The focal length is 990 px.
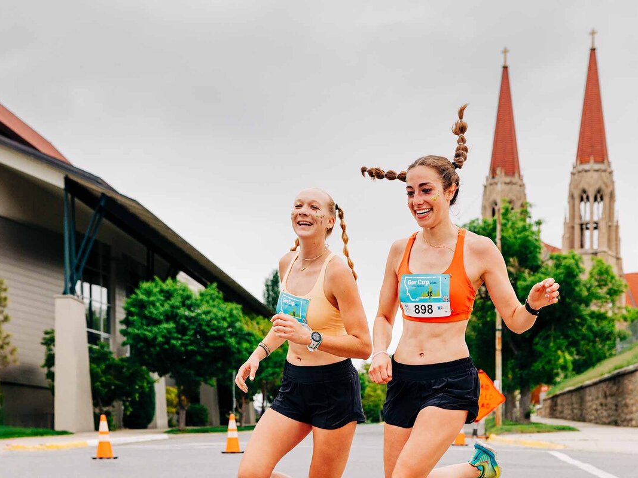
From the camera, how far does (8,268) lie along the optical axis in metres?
37.7

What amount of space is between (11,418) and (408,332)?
3457cm

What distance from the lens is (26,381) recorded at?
38.6 meters

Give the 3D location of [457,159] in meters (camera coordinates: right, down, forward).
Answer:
(0.76, -0.44, 5.44)

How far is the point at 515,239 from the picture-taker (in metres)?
42.7

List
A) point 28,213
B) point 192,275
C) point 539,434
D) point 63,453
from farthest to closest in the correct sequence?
1. point 192,275
2. point 28,213
3. point 539,434
4. point 63,453

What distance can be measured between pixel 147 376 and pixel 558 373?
56.3 ft

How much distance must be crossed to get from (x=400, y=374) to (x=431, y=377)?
18 centimetres

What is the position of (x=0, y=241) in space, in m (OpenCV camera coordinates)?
(-11.92, 0.08, 37.02)

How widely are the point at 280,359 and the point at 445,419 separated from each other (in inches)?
1876

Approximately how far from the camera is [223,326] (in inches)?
1620

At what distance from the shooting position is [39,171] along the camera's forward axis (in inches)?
1430

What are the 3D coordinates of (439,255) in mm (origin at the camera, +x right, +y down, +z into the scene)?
(642, 87, 5272)

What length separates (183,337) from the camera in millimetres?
40200

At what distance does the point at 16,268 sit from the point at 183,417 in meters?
9.65

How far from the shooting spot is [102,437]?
16576mm

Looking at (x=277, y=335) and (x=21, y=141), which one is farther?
(x=21, y=141)

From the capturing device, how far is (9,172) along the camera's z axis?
37174mm

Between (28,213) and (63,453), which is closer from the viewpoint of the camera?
(63,453)

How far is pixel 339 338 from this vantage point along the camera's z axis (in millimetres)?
5247

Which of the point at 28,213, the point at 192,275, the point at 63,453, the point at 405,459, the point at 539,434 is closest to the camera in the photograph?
the point at 405,459

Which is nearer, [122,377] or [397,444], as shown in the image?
[397,444]

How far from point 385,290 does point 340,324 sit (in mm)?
332
